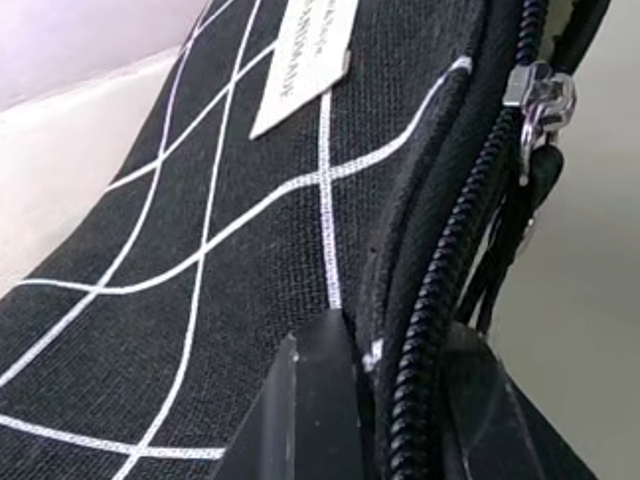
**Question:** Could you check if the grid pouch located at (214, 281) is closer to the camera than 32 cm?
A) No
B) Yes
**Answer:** B) Yes

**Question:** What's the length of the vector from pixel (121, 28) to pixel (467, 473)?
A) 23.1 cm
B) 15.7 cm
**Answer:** A) 23.1 cm

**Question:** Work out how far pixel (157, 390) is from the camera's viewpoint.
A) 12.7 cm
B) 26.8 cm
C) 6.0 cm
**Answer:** A) 12.7 cm

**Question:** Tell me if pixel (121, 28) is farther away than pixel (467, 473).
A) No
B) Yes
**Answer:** B) Yes

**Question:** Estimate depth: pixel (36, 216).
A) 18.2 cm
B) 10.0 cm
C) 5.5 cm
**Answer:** A) 18.2 cm

